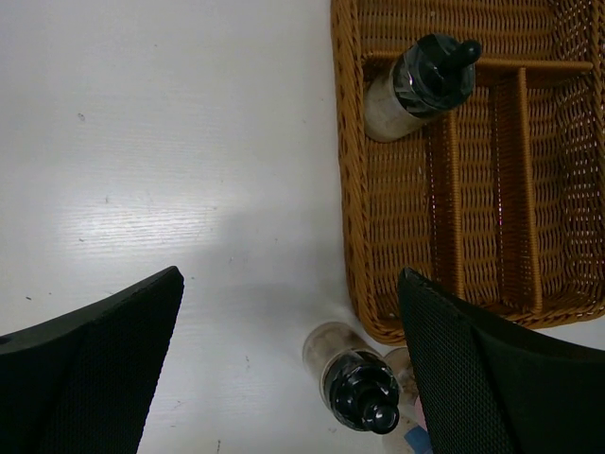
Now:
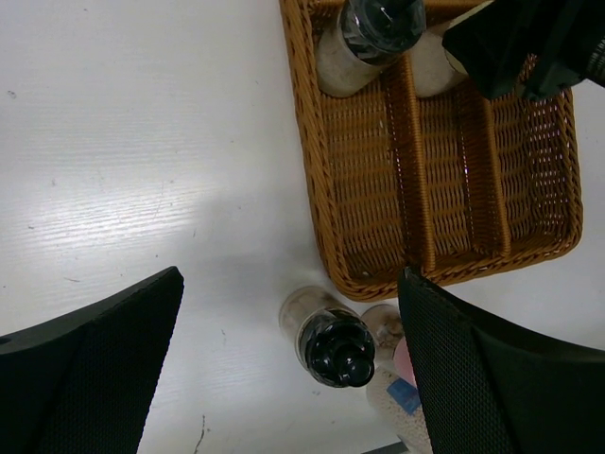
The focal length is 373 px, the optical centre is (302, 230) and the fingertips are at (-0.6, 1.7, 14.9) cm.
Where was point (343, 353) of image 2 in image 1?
[369, 398]
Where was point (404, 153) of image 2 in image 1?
[440, 201]
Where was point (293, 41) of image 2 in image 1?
[343, 87]
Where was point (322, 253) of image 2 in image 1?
[352, 291]
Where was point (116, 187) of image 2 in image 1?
[163, 209]
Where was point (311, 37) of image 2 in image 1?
[362, 85]
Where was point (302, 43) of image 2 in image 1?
[353, 90]
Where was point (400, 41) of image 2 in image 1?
[449, 99]
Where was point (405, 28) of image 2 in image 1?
[455, 88]
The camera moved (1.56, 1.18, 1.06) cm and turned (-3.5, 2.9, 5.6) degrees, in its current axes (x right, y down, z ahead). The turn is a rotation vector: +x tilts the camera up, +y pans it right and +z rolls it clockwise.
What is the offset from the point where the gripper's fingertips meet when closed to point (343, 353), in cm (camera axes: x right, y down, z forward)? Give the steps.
In image 1: (369, 398)
Lens distortion: small
With the camera's turn undone = (369, 398) rotated by (3.5, -2.9, -5.6) degrees = (363, 364)
Parallax in x = 363 - 343 = 20 px
Pixels from centre = 363 - 302 = 61 px
Depth = (focal length * move right - pixels from centre * move ahead) / parallax = (373 * 1.56 - 61 * 1.06) / 20 = (581.88 - 64.66) / 20 = 517.22 / 20 = 25.9 cm
Right of the camera = (x - centre x) * depth / focal length = (343 - 302) * 25.9 / 373 = 2.8 cm
Down from the camera = (y - centre y) * depth / focal length = (353 - 230) * 25.9 / 373 = 8.5 cm
From the fingertips = (right, down, depth) - fingertips = (2.8, 8.5, 25.9) - (-0.6, 1.7, 14.9) = (3.4, 6.8, 11.0) cm
Between the fingers? no
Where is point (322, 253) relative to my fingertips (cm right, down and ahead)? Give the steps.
In image 1: (352, 291)
Lens distortion: small
With the camera's turn undone = (352, 291) rotated by (3.5, -2.9, -5.6) degrees = (337, 263)
Parallax in x = 337 - 322 = 15 px
Pixels from centre = 337 - 302 = 35 px
Depth = (focal length * move right - pixels from centre * move ahead) / parallax = (373 * 1.56 - 35 * 1.06) / 15 = (581.88 - 37.1) / 15 = 544.78 / 15 = 36.3 cm
Right of the camera = (x - centre x) * depth / focal length = (322 - 302) * 36.3 / 373 = 1.9 cm
Down from the camera = (y - centre y) * depth / focal length = (253 - 230) * 36.3 / 373 = 2.2 cm
From the fingertips = (right, down, depth) - fingertips = (1.9, 2.2, 36.3) - (-0.6, 1.7, 14.9) = (2.5, 0.5, 21.4) cm
Between the fingers? no
